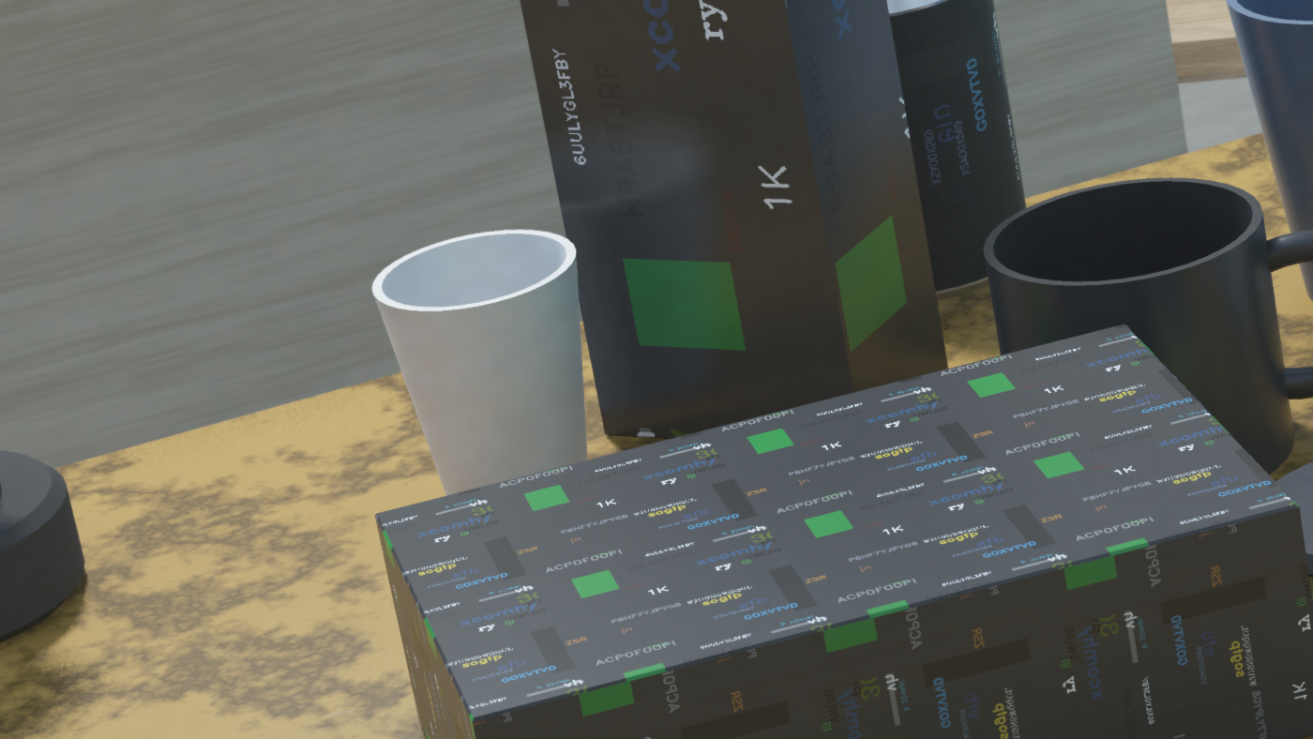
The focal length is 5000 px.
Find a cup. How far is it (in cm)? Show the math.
Location: (490, 353)
Edges: (404, 378), (580, 334)
Apparent span = √((580 − 404)² + (378 − 334)²) = 181 px
Real span ≈ 5.8 cm
Depth = focal length × real span / apparent span = 5000 × 5.8 / 181 = 160.2 cm
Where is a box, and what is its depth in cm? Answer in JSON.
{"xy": [879, 572], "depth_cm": 135.1}
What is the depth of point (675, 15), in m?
1.572
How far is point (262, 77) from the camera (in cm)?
198.6
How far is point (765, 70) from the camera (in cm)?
156.4
